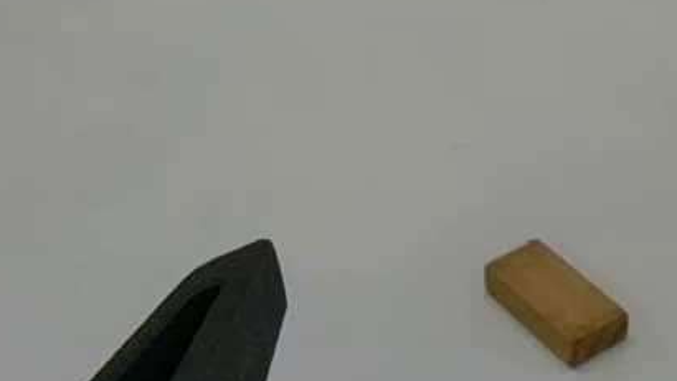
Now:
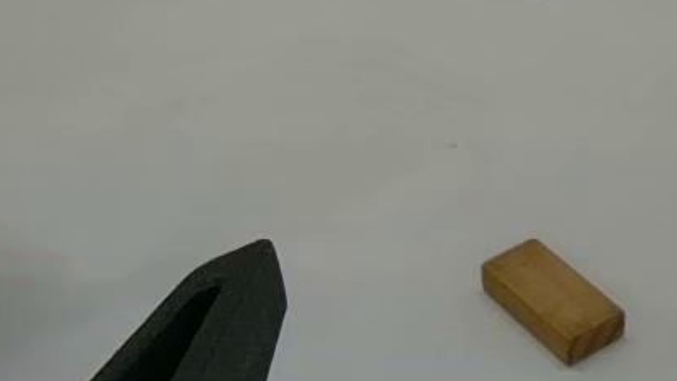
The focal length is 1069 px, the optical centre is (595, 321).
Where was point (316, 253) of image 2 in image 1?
[313, 253]
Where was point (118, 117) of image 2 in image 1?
[118, 116]
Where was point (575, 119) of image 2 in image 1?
[576, 119]
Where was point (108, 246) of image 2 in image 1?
[108, 245]
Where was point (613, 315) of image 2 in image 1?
[616, 317]
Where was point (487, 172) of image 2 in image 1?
[489, 172]
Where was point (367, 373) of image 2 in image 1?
[368, 373]
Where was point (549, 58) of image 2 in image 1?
[550, 58]
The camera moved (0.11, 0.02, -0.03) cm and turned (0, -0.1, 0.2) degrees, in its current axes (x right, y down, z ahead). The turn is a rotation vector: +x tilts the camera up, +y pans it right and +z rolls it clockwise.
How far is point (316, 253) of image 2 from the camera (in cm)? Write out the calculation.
Match in image 1: (313, 253)
Lens distortion: small
With the camera's turn undone = (313, 253) rotated by (0, 0.1, -0.2) degrees = (315, 254)
Shift in x = 315 - 316 = -1 px, too small to triangulate
Depth ≈ 47.9 cm
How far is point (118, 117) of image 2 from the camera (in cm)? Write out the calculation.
Match in image 1: (118, 116)
Lens distortion: small
With the camera's turn undone = (118, 116) rotated by (0, 0.1, -0.2) degrees = (120, 118)
Shift in x = 120 - 118 = 2 px, too small to triangulate
Depth ≈ 56.3 cm
